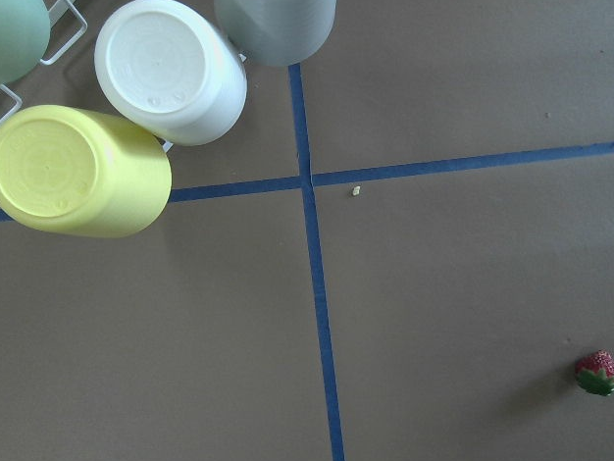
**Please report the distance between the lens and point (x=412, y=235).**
372 mm.

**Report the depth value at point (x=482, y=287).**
378 mm.

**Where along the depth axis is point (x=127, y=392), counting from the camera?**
361 mm.

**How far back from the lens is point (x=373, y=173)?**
368 mm.

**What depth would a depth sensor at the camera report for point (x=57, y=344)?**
356 mm.

